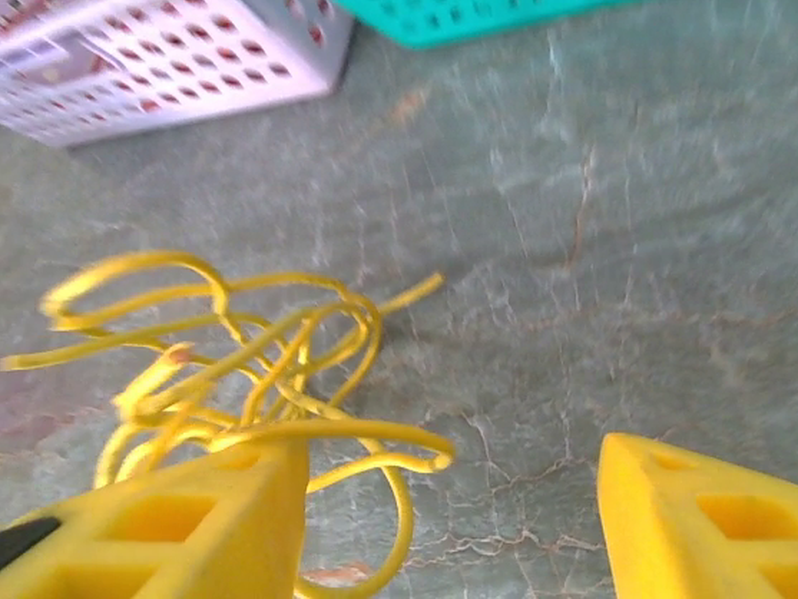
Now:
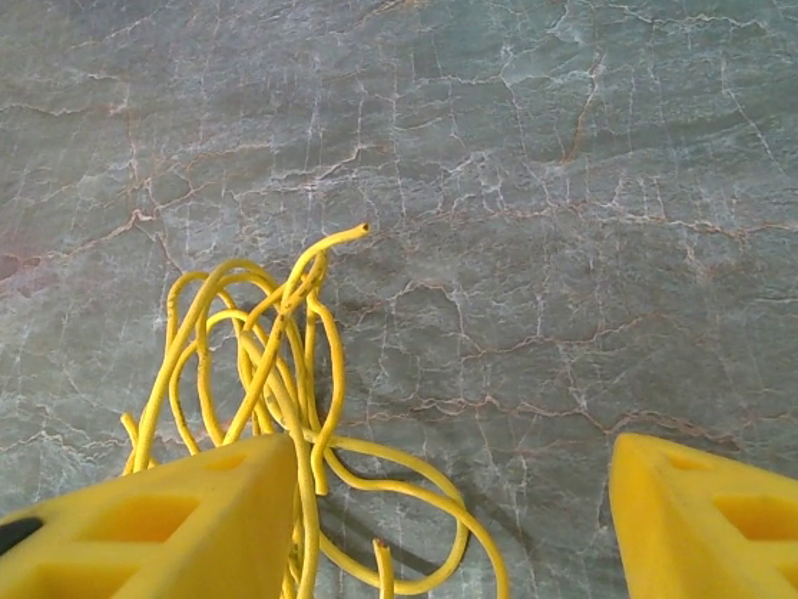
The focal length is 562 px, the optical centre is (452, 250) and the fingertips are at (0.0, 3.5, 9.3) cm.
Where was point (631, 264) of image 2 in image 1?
[654, 369]
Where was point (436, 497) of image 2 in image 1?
out of view
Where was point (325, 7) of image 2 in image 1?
[319, 135]
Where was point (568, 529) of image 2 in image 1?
out of view
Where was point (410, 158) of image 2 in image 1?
[414, 277]
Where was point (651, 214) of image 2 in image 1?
[667, 311]
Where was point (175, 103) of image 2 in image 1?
[188, 245]
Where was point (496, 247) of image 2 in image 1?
[512, 363]
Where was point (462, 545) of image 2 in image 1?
out of view
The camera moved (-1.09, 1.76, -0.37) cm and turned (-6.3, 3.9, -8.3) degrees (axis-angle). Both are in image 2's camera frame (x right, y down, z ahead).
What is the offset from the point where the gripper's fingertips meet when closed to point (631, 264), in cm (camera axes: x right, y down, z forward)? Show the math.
In image 1: (654, 369)
Lens distortion: small
Without the rotation = (654, 369) rotated by (6.3, -3.9, 8.3) degrees = (594, 328)
Disparity in y = 328 - 264 = 64 px
Pixels from centre = 328 - 250 = 78 px
Depth = (focal length * move down - pixels from centre * move ahead) / disparity = (562 * 1.76 - 78 * (-0.37)) / 64 = (989.12 - (-28.86)) / 64 = 1017.98 / 64 = 15.9 cm
Right of the camera = (x - centre x) * depth / focal length = (631 - 452) * 15.9 / 562 = 5.1 cm
Down from the camera = (y - centre y) * depth / focal length = (264 - 250) * 15.9 / 562 = 0.4 cm
Offset = (right, down, depth) - fingertips = (5.1, 0.4, 15.9) - (0.0, 3.5, 9.3) = (5.1, -3.1, 6.6) cm
Between the fingers? no
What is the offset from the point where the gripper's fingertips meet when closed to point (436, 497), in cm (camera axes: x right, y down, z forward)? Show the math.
In image 1: out of view, so can't triangulate
Depth by eye ~ 14.7 cm
Right of the camera = (x - centre x) * depth / focal length = (436 - 452) * 14.7 / 562 = -0.4 cm
Down from the camera = (y - centre y) * depth / focal length = (497 - 250) * 14.7 / 562 = 6.5 cm
Offset = (right, down, depth) - fingertips = (-0.4, 6.5, 14.7) - (0.0, 3.5, 9.3) = (-0.4, 3.0, 5.4) cm
Between the fingers? no
